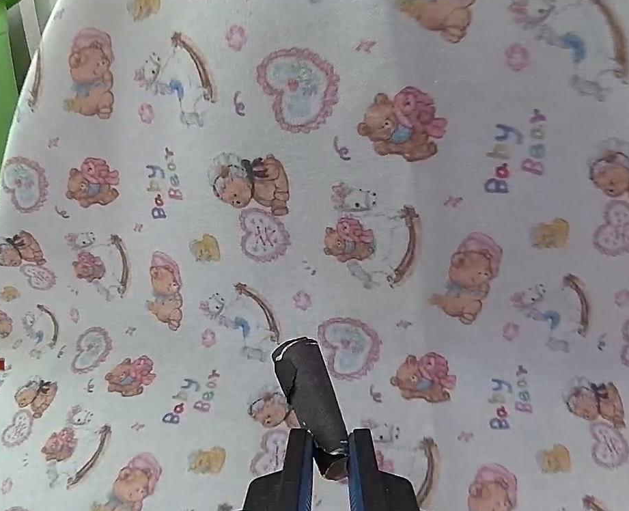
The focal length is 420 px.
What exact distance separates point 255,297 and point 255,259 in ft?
0.078

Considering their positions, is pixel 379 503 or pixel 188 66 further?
pixel 188 66

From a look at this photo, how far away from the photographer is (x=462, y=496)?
0.149 meters

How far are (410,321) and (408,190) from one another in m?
0.068

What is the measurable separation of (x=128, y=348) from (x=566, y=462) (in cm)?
25.4

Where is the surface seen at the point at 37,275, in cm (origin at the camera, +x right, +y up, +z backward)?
(-18.4, -0.5, -23.6)

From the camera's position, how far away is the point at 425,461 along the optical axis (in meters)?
0.166

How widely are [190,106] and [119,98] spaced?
0.142ft

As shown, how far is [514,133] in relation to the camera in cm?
14.6

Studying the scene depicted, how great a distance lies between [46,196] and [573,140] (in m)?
0.260

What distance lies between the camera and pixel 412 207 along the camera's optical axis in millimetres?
172

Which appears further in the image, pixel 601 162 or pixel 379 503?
pixel 601 162

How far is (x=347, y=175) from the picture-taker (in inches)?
6.83

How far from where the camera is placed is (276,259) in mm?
204

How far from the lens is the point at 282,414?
194 mm

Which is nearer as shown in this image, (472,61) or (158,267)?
(472,61)

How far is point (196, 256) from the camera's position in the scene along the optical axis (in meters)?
0.216

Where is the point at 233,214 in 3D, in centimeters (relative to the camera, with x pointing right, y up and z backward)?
(-3.8, 2.0, -19.6)

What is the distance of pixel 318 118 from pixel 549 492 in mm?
190

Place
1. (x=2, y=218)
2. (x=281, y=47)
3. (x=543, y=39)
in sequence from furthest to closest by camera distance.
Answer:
(x=2, y=218) > (x=281, y=47) > (x=543, y=39)

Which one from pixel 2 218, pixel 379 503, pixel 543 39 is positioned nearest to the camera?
pixel 379 503

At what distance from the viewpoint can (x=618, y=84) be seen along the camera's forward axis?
0.118 meters

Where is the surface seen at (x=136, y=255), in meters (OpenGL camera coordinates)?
(-0.104, 0.003, -0.231)
